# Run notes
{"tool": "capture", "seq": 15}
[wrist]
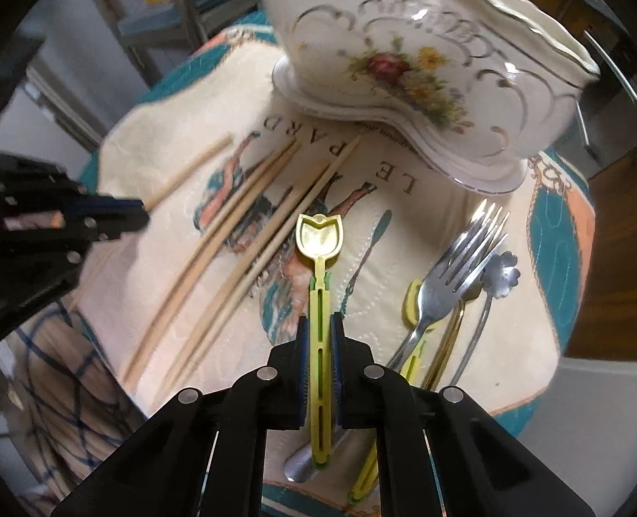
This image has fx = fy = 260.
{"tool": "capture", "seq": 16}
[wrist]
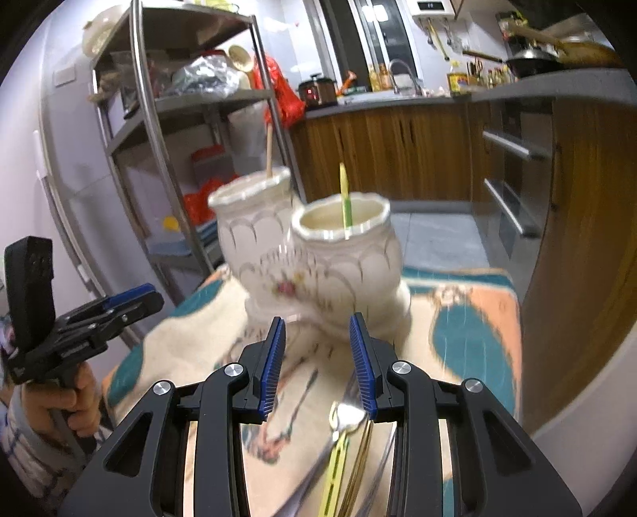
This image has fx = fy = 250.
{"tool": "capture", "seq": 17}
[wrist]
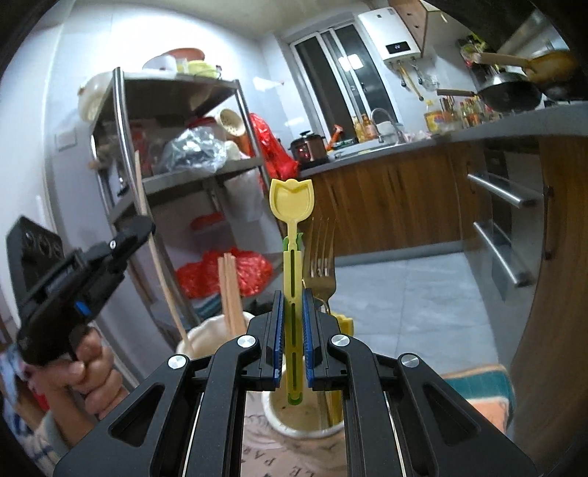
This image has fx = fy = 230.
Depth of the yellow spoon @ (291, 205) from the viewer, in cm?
Roughly 12.5 centimetres from the viewpoint.
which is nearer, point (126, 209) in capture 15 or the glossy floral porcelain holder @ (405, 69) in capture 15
The glossy floral porcelain holder @ (405, 69) in capture 15, by the look of it.
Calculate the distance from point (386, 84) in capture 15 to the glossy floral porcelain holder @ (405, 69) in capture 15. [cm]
I get 1.9 centimetres.
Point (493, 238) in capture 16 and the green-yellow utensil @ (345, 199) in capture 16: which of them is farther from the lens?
Point (493, 238) in capture 16 lies farther out.
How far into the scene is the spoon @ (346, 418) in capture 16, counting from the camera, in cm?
Roughly 16.0 centimetres.
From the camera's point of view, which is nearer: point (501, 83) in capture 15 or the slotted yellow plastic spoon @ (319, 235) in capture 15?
It looks like point (501, 83) in capture 15 is nearer.
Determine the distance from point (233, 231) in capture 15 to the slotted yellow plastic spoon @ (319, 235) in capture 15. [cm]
Close to 4.9 centimetres.
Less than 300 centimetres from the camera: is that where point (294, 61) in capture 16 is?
yes
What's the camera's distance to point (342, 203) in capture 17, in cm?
Close to 153.2 centimetres.
